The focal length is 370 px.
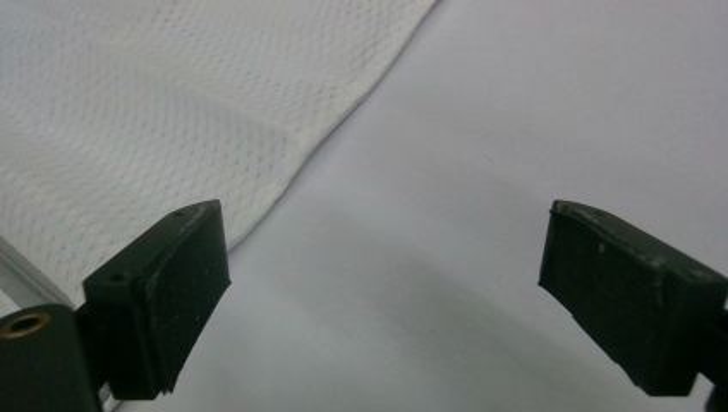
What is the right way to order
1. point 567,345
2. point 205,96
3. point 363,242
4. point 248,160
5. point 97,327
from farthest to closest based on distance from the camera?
1. point 205,96
2. point 248,160
3. point 363,242
4. point 567,345
5. point 97,327

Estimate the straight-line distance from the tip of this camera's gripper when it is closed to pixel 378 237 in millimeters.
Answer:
39

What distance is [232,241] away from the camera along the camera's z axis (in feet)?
0.506

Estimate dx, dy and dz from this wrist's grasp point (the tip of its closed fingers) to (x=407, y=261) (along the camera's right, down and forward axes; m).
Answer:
(0.008, 0.015, 0.032)

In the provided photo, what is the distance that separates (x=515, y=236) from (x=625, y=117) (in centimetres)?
8.1

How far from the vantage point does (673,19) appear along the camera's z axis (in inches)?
7.63

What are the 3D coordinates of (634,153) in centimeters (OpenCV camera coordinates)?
(11.6, -2.2, 15.9)

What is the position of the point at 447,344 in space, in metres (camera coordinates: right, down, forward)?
(0.029, 0.048, 0.129)

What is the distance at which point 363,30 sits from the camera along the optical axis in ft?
0.679

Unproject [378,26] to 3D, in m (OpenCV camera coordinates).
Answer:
(0.008, -0.100, 0.208)

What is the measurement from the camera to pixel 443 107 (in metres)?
0.180

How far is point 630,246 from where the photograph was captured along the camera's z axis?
71mm

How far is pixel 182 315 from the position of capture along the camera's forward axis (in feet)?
0.237

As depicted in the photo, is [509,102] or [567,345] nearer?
[567,345]

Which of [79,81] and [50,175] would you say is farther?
[79,81]

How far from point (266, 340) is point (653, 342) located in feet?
0.372

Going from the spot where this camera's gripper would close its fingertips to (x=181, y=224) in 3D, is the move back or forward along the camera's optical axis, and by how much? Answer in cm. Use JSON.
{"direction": "back", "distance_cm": 3.3}

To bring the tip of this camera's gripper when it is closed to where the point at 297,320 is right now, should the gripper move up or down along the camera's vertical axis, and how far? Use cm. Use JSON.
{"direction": "down", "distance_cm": 3.6}

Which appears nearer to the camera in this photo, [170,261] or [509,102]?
[170,261]

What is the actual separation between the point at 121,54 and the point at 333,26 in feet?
0.409

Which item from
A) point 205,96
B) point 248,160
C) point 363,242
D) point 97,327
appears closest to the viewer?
point 97,327

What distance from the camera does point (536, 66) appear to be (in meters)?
0.187

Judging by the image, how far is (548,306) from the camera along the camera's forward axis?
0.132m

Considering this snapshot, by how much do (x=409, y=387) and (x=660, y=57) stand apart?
0.196 meters

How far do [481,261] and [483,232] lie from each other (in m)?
0.012

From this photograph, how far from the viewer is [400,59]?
0.198m

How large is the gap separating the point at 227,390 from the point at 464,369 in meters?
0.081
